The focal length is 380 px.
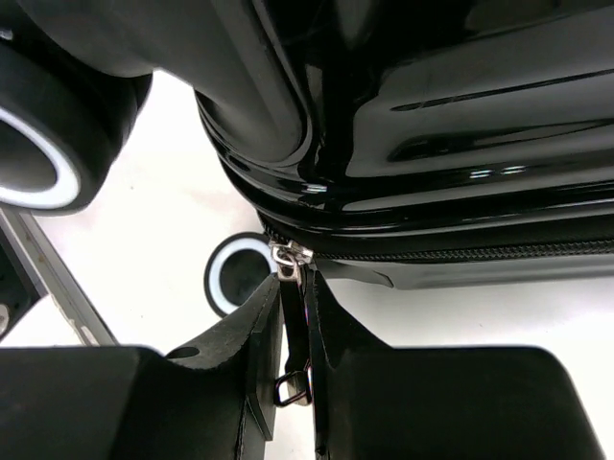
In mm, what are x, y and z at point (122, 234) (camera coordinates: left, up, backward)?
(162, -1, -328)

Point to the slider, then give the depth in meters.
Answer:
[288,257], 0.134 meters

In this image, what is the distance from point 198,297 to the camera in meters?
0.28

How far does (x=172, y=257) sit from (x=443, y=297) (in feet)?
0.67

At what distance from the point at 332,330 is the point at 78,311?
30.3cm

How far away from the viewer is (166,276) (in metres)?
0.30

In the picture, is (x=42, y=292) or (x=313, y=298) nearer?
(x=313, y=298)

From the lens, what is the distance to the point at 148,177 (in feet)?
1.12

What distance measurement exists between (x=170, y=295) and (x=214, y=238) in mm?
55

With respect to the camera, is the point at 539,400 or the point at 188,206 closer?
the point at 539,400

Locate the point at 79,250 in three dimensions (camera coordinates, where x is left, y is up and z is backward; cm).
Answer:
(20.6, -1.6, -33.8)

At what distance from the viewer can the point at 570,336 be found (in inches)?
7.76

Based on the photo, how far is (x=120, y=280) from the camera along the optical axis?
0.31 metres

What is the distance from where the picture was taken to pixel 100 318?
30.8 cm

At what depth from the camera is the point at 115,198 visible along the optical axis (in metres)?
0.35

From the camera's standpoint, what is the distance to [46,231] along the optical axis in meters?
0.36

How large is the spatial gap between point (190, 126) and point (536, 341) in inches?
12.37

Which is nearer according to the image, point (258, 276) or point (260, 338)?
point (260, 338)
